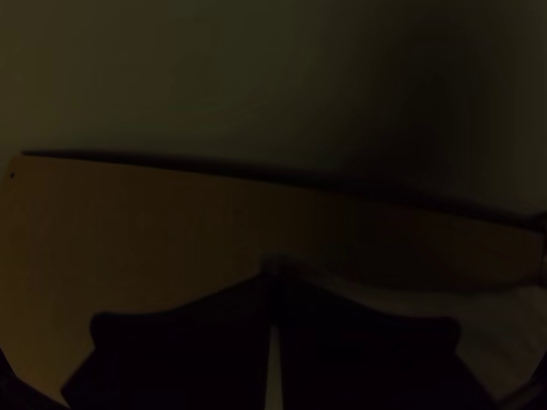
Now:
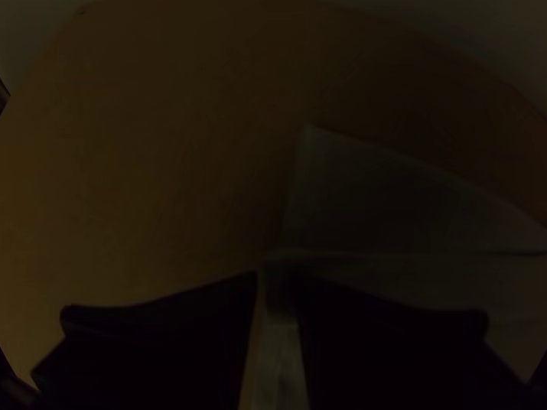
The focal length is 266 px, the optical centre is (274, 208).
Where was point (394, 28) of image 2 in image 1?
[359, 208]
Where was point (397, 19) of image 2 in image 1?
[368, 180]
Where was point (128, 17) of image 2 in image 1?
[47, 210]
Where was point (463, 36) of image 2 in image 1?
[457, 184]
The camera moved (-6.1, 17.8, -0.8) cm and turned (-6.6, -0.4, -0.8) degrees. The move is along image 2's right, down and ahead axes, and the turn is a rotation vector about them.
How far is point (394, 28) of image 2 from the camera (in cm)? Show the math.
Same point in image 1: (359, 208)
Lens distortion: too large to triangulate
Depth by eye ≈ 22.4 cm
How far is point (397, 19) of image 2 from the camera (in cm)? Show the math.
Same point in image 1: (368, 180)
Lens distortion: too large to triangulate
Depth by eye ≈ 23.4 cm
